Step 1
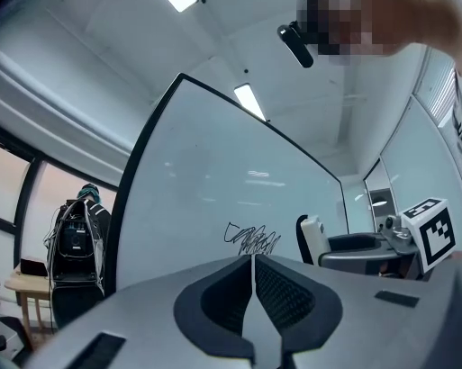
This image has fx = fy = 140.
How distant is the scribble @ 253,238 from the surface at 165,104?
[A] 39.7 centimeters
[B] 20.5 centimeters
[A] 39.7 centimeters
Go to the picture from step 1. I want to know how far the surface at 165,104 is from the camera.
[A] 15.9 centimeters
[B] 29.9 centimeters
[B] 29.9 centimeters
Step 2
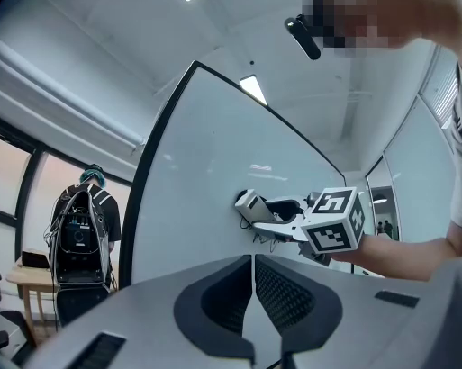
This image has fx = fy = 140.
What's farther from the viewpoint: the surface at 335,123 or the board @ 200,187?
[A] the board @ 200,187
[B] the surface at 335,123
[B] the surface at 335,123
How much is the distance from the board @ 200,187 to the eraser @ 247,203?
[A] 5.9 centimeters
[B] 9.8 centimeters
[B] 9.8 centimeters
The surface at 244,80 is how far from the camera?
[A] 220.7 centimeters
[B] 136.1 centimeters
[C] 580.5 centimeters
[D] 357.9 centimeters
[B] 136.1 centimeters
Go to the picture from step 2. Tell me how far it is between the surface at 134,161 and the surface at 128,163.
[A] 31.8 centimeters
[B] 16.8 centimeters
[B] 16.8 centimeters
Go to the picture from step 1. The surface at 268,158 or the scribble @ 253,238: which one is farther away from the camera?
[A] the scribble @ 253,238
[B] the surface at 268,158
[B] the surface at 268,158
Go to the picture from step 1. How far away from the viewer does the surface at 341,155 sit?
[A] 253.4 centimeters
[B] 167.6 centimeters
[A] 253.4 centimeters
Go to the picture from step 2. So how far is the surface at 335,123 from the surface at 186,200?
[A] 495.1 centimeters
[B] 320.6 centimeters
[B] 320.6 centimeters
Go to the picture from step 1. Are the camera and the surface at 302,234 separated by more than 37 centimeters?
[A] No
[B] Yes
[A] No
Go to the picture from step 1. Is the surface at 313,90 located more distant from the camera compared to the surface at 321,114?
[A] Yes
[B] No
[B] No
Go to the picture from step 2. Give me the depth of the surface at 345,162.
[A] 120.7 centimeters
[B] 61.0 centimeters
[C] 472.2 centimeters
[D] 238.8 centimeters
[D] 238.8 centimeters
